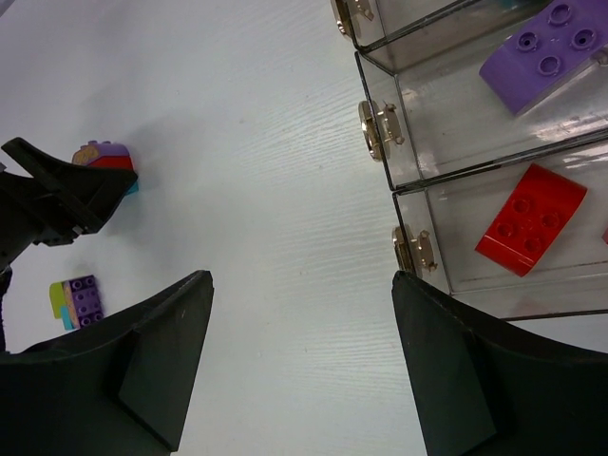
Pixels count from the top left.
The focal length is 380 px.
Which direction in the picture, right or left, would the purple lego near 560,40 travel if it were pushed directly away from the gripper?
Right.
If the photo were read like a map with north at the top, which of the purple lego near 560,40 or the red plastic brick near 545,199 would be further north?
The purple lego.
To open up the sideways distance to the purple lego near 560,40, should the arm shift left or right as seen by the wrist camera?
Left.
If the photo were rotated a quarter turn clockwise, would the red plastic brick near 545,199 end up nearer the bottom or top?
Bottom.
